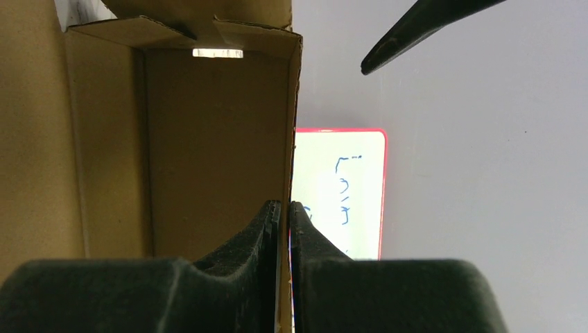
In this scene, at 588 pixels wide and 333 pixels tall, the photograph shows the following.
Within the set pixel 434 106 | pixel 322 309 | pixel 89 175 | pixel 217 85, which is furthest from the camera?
pixel 434 106

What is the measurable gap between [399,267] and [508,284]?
2.451 feet

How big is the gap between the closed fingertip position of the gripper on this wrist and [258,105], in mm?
67

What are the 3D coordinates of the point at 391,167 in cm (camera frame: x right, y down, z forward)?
(18.6, -0.1, 58.5)

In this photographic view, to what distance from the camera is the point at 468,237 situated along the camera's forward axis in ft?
1.959

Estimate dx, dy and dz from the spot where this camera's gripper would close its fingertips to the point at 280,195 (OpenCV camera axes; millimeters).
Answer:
(-4, -2, 36)

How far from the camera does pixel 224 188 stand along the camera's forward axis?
0.634ft

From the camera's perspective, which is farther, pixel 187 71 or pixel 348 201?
pixel 348 201

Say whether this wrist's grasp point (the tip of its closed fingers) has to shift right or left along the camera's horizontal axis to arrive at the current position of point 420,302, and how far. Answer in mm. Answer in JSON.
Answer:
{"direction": "right", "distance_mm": 18}

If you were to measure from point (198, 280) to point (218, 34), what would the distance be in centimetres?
15.1

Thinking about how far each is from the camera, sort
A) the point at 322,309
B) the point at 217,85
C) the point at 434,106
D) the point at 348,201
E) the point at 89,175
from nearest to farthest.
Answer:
the point at 322,309 → the point at 89,175 → the point at 217,85 → the point at 348,201 → the point at 434,106

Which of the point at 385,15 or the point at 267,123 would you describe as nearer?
the point at 267,123

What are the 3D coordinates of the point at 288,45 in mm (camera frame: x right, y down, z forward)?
(-4, -62, 152)

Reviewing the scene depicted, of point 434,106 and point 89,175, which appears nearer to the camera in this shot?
point 89,175

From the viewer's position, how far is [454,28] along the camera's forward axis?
0.524 meters

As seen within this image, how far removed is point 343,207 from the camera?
508 millimetres

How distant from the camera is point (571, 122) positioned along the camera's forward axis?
1.711ft

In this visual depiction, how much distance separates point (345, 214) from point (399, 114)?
215mm

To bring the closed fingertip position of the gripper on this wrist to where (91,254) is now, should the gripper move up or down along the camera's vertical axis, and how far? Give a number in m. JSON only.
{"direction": "down", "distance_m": 0.031}

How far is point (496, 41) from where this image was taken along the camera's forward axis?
52.0 cm

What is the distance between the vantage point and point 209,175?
194 mm

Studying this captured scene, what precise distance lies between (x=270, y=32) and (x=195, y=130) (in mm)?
83

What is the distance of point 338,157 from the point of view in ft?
1.593

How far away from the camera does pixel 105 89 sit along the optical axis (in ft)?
0.525

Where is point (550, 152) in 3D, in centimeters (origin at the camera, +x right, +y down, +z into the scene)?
(46.1, -2.9, 53.8)

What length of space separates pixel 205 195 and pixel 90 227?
0.213 feet

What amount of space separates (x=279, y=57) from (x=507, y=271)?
66.8cm
